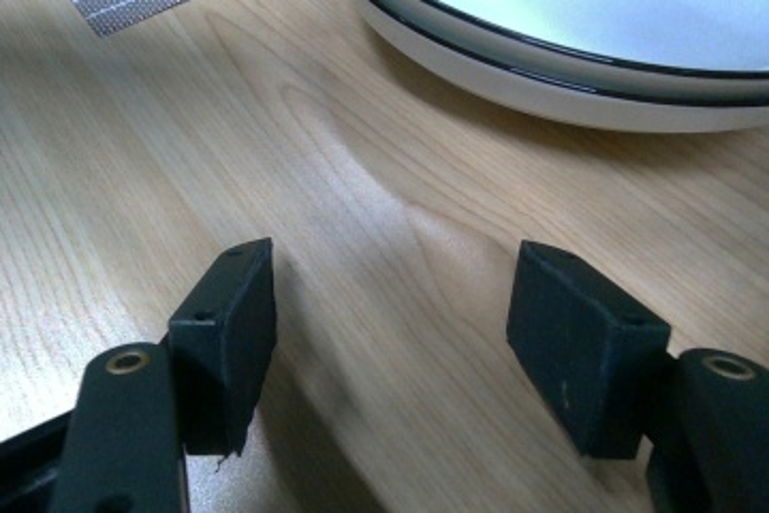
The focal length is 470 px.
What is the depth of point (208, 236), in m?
0.121
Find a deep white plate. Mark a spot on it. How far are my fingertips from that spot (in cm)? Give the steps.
Where the fingertips would meet: pixel (384, 283), depth: about 11.2 cm
Deep white plate: pixel (567, 101), depth: about 10.6 cm
Ahead = object depth - fingertip depth = 10.6 - 11.2 = -0.6 cm
Right of the fingertips: about 4.1 cm
Down from the fingertips: about -4.2 cm
Straight-line distance = sqrt(ahead^2 + right^2 + down^2) = sqrt((-0.6)^2 + 4.1^2 + (-4.2)^2) = 5.9 cm
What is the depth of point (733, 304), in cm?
11.0
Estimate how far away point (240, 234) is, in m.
0.121
